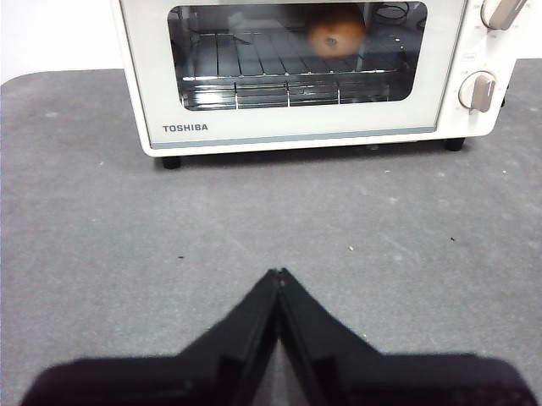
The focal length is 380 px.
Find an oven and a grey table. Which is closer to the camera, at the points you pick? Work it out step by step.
Oven: at (305, 123), depth: about 38.2 cm
Grey table: at (128, 236), depth: about 32.0 cm
Depths: 32.0 < 38.2
Closer: grey table
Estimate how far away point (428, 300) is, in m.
0.26
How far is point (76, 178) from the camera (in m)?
0.40
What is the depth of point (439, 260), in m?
0.29
